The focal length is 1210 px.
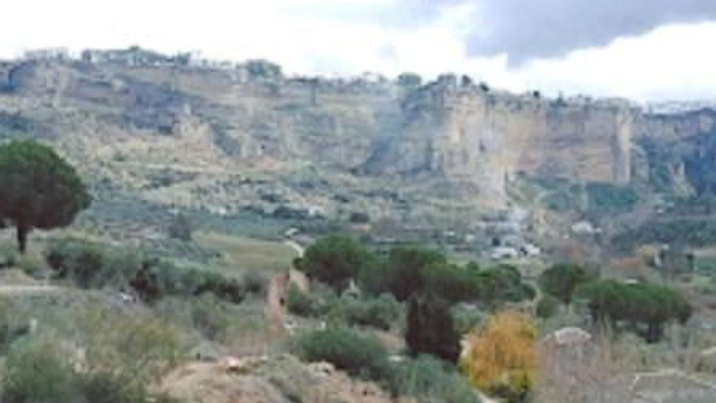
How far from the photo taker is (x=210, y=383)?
21.5 metres

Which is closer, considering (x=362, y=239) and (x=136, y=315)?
(x=136, y=315)

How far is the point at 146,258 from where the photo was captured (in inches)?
1648

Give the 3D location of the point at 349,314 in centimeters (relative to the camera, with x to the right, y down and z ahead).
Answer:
(-30, 428, 4572)

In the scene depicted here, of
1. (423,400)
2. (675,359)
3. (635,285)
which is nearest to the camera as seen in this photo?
(423,400)

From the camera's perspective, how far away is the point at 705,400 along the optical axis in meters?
31.2

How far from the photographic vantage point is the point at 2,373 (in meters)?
15.1

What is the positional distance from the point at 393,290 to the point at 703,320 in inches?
742

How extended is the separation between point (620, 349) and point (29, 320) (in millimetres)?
15401

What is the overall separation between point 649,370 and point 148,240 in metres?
33.3

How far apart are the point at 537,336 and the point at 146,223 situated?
112ft

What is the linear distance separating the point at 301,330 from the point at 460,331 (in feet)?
36.0

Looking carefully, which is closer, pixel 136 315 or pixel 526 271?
pixel 136 315

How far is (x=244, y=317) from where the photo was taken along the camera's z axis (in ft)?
117

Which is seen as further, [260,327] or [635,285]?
[635,285]

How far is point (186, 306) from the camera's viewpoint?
34552 millimetres

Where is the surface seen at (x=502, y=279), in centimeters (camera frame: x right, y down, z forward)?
(723, 390, 6061)

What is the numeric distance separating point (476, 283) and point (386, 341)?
12.4 m

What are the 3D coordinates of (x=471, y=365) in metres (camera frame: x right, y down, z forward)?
(3.96, 5.71, 41.92)

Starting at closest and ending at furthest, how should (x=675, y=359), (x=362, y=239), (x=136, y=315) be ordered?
(x=136, y=315)
(x=675, y=359)
(x=362, y=239)

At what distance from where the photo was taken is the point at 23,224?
41.8 meters

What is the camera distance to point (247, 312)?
38.9m

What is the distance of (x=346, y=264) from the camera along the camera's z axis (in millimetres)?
54149
